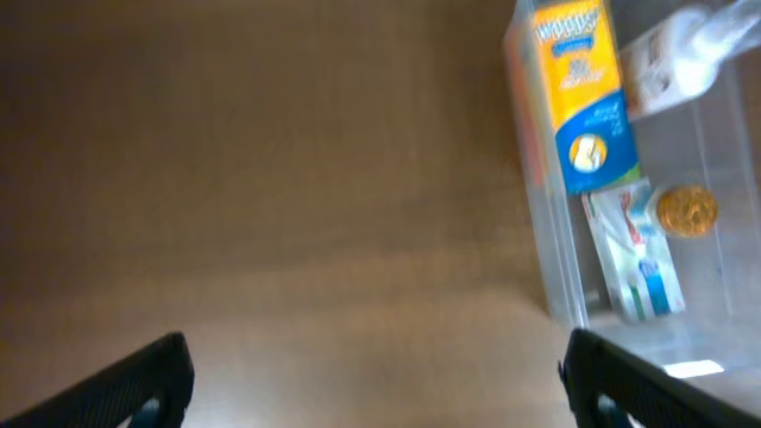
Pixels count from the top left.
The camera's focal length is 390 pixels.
The fingertips would draw even with the yellow cough syrup box seen at [574, 43] after a forward move of 0.248 metres.
In the left-right direction, the yellow cough syrup box seen at [574, 43] is displaced from the claw by 0.147 metres to the right.
In the gripper frame, the vertical correction needed to align with the yellow cough syrup box seen at [574, 43] is 0.061 metres up.
